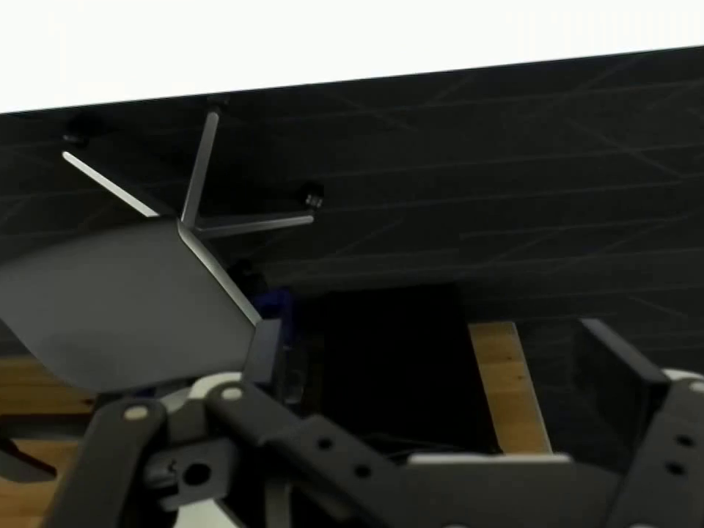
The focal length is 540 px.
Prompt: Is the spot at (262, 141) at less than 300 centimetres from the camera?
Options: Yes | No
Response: Yes

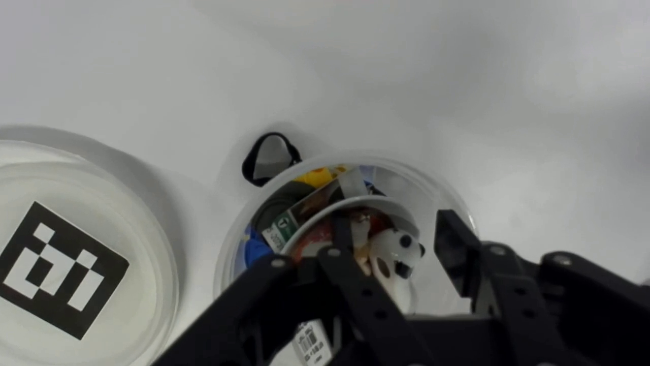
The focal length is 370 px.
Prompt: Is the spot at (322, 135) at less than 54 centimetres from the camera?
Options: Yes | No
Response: Yes

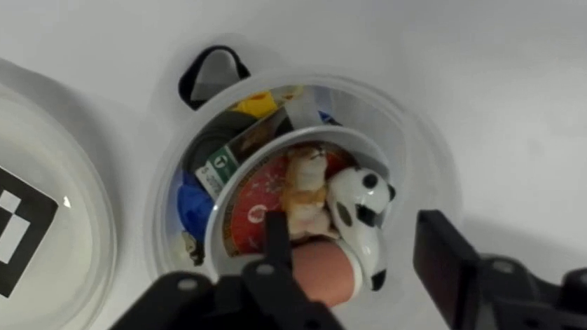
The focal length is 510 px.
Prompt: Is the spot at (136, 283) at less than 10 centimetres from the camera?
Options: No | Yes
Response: No

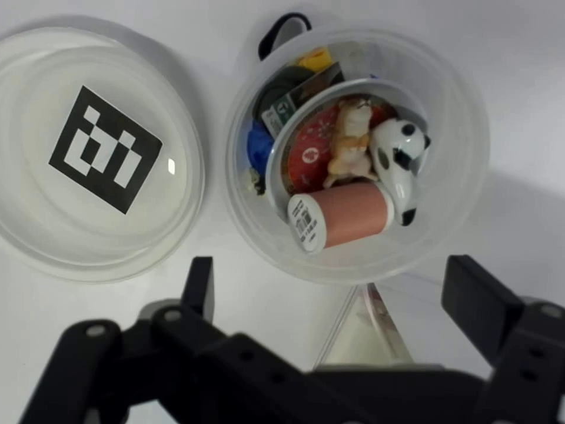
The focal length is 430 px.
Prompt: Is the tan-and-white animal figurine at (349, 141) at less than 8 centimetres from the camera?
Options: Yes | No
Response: No

